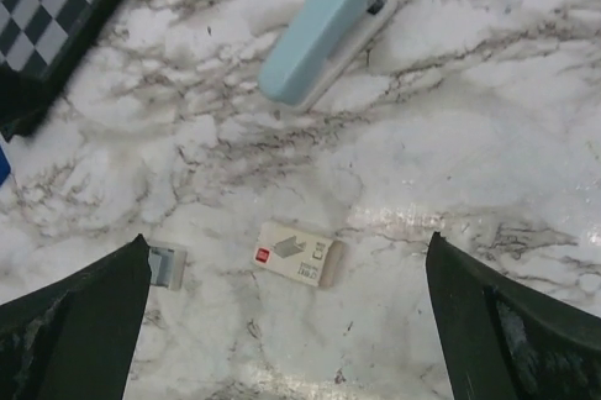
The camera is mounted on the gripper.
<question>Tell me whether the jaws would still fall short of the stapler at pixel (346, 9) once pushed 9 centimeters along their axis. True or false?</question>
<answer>true</answer>
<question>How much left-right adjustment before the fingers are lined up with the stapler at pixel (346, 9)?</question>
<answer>3.1 centimeters to the right</answer>
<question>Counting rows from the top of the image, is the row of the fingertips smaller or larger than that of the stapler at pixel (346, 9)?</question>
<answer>larger</answer>
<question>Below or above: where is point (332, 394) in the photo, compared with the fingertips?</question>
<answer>below</answer>
